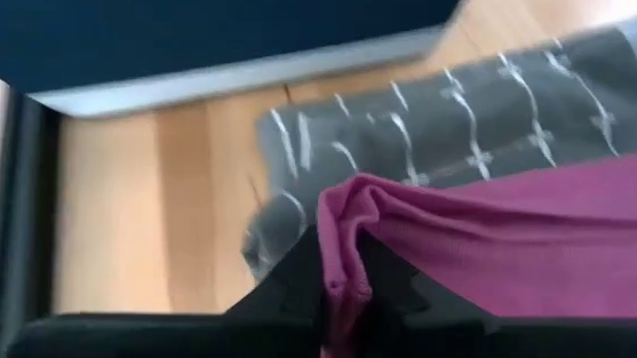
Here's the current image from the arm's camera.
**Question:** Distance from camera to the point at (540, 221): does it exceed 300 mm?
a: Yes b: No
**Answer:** b

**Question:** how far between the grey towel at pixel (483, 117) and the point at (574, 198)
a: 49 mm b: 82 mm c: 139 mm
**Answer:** a

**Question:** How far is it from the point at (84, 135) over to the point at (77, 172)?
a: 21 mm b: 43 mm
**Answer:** a

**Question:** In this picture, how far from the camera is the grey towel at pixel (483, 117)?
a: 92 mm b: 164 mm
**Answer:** b

